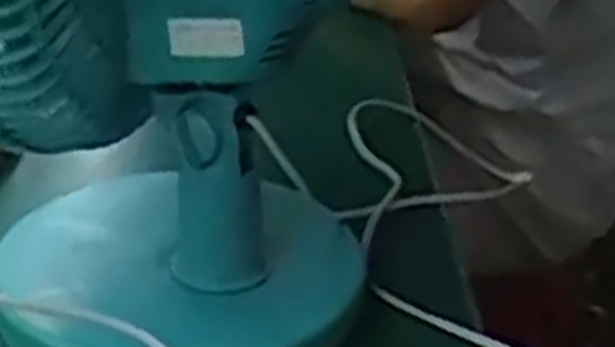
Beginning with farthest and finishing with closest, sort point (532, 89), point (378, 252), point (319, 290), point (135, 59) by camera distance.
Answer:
point (532, 89) → point (378, 252) → point (319, 290) → point (135, 59)

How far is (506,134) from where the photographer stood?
122.3 centimetres

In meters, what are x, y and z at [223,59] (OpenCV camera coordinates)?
(-0.039, -0.052, 0.539)

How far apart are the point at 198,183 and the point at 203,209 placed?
0.050 feet

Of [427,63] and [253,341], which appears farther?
[427,63]

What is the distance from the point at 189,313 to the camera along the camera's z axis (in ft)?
1.95

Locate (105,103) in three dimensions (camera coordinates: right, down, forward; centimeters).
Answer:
(-9.4, -3.3, 54.5)

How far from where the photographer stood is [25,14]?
0.48 meters

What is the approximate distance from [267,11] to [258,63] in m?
0.04

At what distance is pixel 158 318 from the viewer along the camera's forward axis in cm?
59.1

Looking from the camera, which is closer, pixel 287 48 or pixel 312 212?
pixel 287 48

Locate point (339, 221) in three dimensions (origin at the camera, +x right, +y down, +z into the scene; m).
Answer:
(0.018, 0.027, 0.663)

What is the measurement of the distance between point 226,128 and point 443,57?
0.73 meters

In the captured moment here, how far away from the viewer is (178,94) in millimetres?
585

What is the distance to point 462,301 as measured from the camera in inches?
27.63

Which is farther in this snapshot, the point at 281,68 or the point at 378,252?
the point at 378,252

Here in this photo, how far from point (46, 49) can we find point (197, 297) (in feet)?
0.54

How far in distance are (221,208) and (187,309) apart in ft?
0.18

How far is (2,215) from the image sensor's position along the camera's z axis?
29.43 inches

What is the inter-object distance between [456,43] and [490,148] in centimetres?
11.4

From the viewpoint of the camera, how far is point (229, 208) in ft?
1.93

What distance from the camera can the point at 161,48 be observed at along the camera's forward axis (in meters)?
0.54

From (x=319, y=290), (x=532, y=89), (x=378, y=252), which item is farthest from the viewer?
(x=532, y=89)
